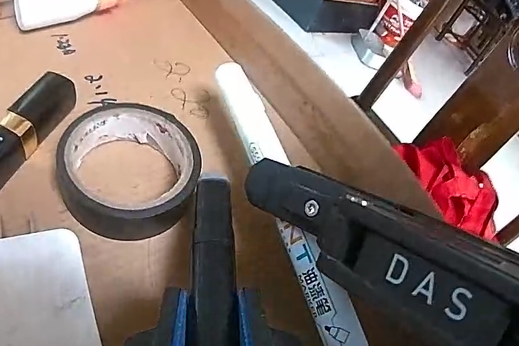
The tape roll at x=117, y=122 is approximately 0.056 m in width.
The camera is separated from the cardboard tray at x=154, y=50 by 0.230 m.
